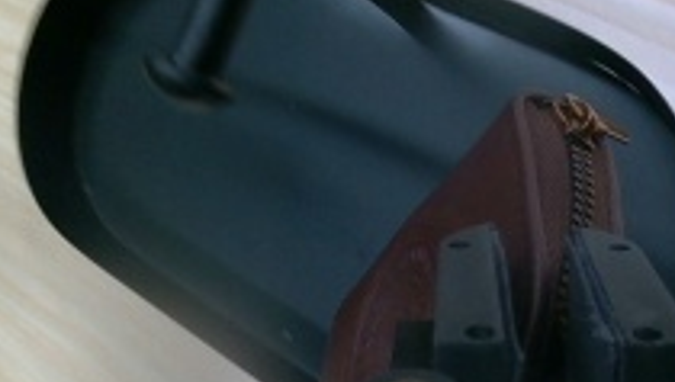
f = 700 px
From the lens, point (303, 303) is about 11 inches away.
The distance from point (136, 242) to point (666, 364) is 11 inches.
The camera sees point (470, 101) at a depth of 10 inches.
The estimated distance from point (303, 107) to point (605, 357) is 9 inches.
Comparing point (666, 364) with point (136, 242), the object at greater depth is point (136, 242).
